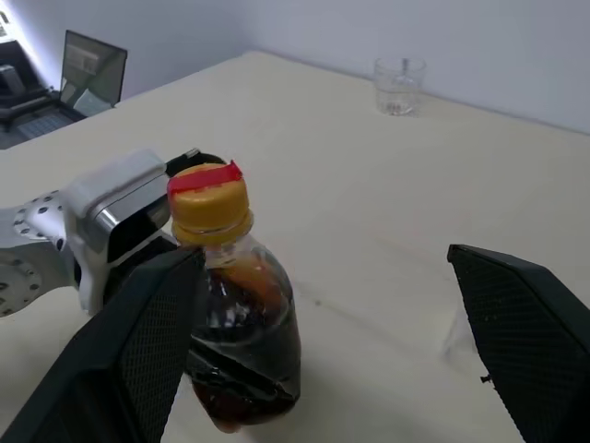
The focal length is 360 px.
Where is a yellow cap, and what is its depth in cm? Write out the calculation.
Pixel: (209, 216)
Endpoints: (172, 224), (248, 207)
Span in the image = sqrt((248 - 172)**2 + (224 - 207)**2) = 78 px
Real span ~ 2.9 cm
Depth = focal length * real span / span in the image = 360 * 2.9 / 78 = 13.4 cm
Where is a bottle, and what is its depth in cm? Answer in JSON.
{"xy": [244, 355], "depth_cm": 16.9}
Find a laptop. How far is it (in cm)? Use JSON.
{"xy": [93, 68], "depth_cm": 92.7}
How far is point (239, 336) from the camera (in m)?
0.158
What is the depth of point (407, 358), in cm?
28.2
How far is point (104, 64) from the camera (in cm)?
90.0
